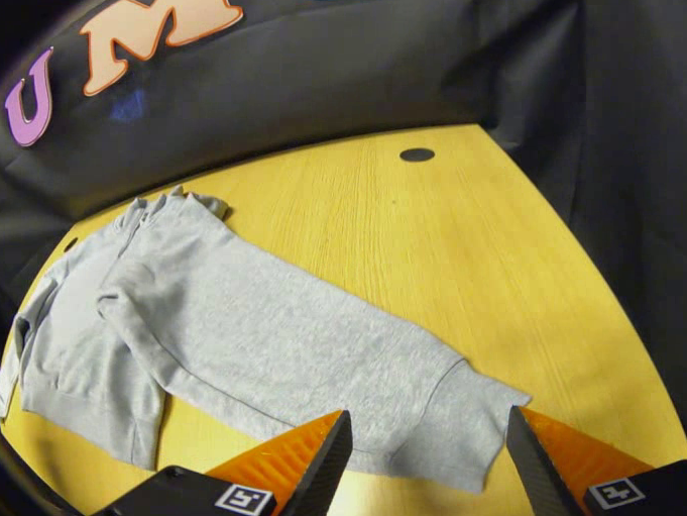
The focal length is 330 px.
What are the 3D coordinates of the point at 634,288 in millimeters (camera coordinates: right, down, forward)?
(600, 62, 471)

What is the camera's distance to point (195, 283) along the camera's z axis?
340 millimetres

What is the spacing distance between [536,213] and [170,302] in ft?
1.387

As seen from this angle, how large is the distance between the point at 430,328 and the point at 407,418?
8.5 centimetres

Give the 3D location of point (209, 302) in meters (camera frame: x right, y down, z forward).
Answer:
(-0.146, 0.049, 0.321)

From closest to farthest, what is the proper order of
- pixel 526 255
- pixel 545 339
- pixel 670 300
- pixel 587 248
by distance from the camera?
pixel 545 339 → pixel 526 255 → pixel 670 300 → pixel 587 248

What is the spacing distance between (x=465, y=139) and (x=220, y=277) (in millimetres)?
467

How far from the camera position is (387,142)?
1.831ft

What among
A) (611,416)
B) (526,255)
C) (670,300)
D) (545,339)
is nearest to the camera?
(611,416)

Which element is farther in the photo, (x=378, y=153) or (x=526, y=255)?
(x=378, y=153)

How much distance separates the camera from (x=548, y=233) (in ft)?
0.949

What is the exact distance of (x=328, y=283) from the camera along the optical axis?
31.1 centimetres

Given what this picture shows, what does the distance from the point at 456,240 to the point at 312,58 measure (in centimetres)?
46.2

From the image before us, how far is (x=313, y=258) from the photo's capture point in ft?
1.143

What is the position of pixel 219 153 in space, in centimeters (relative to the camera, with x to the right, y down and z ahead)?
(-27.4, -24.6, 61.8)

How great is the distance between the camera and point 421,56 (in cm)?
46.7

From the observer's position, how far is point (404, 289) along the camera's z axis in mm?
285

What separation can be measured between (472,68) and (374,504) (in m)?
0.703

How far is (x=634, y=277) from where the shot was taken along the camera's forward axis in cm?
46.6

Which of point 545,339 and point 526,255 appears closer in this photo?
point 545,339

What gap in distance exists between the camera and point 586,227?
23.34 inches

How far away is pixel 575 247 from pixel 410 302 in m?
0.183

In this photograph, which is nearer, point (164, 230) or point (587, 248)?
point (164, 230)
